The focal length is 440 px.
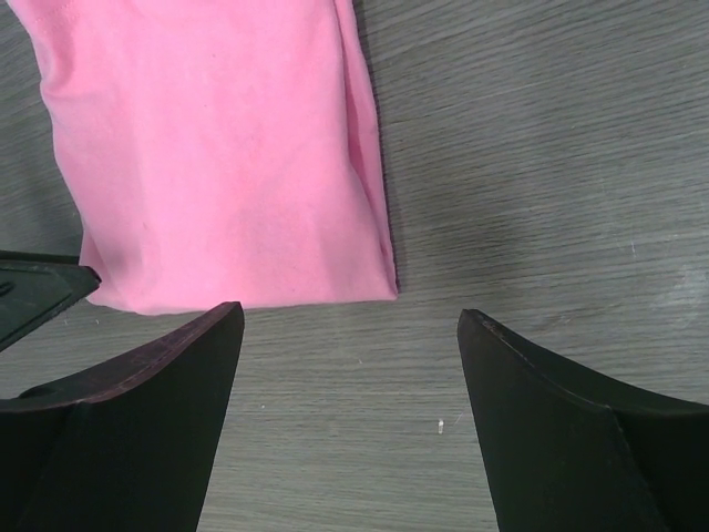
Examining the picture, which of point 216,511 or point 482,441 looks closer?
point 482,441

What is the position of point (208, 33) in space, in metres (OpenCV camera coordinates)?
(-0.073, -0.115, 0.214)

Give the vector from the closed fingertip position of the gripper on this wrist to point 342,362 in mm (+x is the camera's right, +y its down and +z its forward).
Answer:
(-5, 37, 95)

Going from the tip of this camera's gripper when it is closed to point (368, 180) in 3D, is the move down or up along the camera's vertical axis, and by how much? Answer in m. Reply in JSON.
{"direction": "up", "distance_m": 0.059}

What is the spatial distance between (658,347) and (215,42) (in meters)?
0.25

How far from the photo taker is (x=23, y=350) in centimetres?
34.9

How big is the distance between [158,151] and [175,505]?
19.2 cm

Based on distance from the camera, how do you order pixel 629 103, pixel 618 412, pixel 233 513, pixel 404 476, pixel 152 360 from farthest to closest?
pixel 233 513 → pixel 404 476 → pixel 629 103 → pixel 152 360 → pixel 618 412

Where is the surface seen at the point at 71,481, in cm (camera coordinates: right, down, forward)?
(-4.2, 3.2, 6.3)

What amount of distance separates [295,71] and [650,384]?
21.4 centimetres

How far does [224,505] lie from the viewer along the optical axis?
0.975 ft

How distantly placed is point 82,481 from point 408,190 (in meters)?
0.18

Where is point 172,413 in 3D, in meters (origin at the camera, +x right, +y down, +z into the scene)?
(-0.040, 0.033, 0.095)

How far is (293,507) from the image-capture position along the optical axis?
0.904 ft

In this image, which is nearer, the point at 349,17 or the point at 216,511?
the point at 349,17

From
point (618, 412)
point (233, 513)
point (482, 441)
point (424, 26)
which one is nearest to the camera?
point (618, 412)

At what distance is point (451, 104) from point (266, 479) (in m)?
0.25

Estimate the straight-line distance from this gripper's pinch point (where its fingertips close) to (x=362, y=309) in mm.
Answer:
85

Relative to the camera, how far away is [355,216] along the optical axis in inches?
8.29

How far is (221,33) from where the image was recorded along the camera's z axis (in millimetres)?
212

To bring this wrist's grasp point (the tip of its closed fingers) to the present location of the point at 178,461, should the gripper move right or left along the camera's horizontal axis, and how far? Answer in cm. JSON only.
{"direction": "left", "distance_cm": 3.8}

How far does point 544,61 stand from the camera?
183 millimetres

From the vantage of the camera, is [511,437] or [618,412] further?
[511,437]

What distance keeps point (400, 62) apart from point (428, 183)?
5.8 centimetres

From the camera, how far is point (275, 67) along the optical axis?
205 mm

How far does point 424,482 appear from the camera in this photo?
23.9 cm

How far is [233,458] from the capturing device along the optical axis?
0.941 ft
